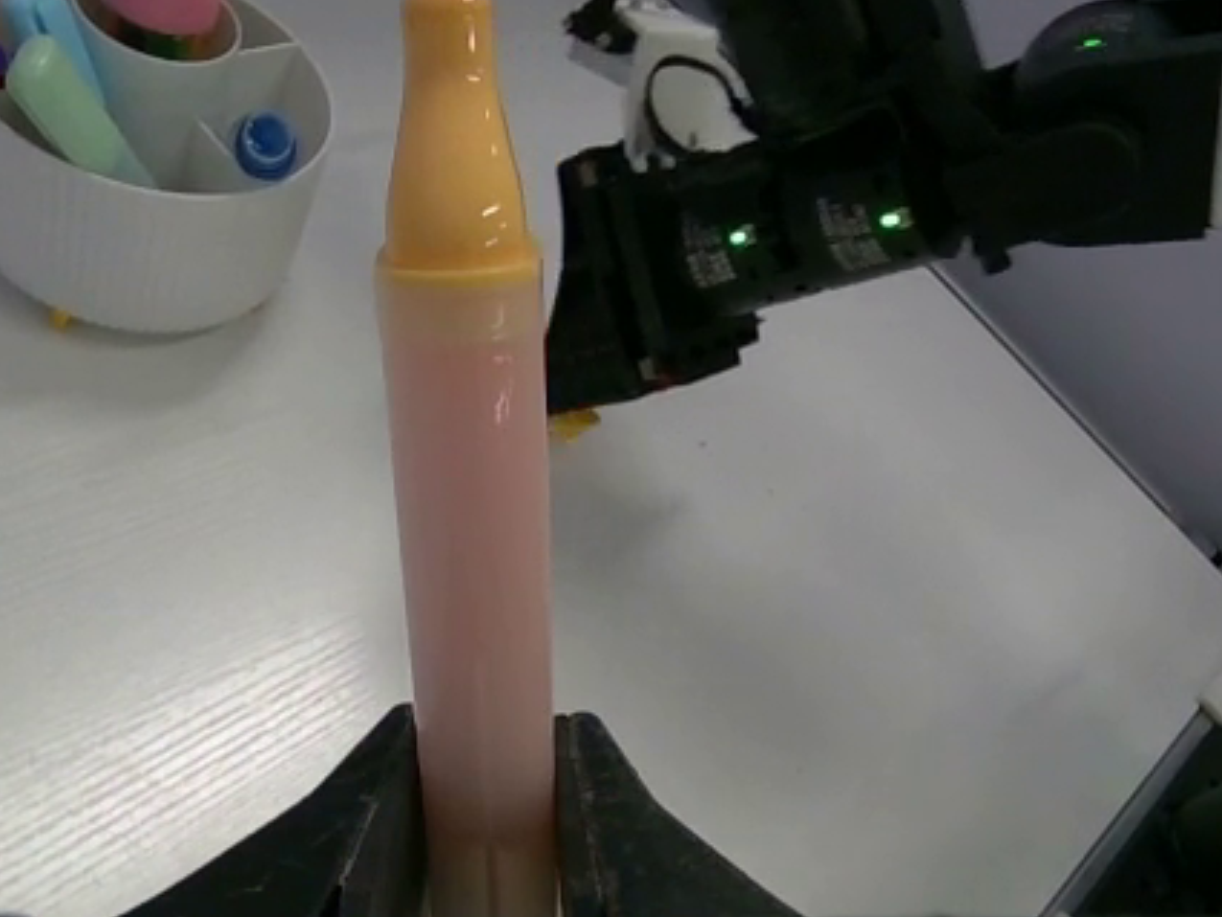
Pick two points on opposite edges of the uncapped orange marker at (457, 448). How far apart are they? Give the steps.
True size: about 1.4 cm
Opposite edges: (391, 451), (546, 445)
Size in the image = sqrt((546 - 391)^2 + (451 - 445)^2) = 155 px
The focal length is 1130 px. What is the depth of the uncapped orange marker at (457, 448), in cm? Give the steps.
Distance = focal length * true size / size in the image = 1130 * 1.4 / 155 = 10.2 cm
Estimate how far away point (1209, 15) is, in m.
0.337
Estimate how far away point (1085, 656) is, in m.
0.628
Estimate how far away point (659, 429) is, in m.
0.589
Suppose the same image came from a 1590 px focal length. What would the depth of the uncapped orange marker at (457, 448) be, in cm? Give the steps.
Distance = focal length * true size / size in the image = 1590 * 1.4 / 155 = 14.4 cm
